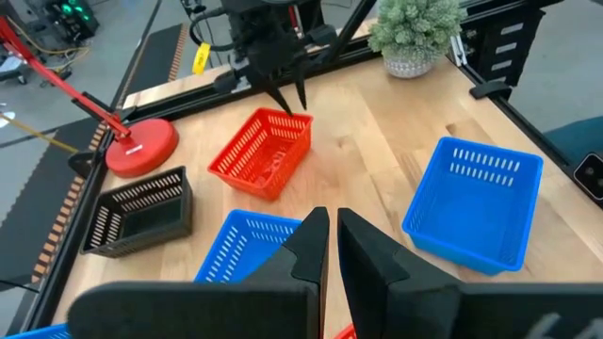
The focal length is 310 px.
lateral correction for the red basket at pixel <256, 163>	left
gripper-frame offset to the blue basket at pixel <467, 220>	right 19 cm, down 13 cm, forward 24 cm
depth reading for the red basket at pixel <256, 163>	53 cm
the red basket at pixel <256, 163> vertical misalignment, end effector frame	down 11 cm
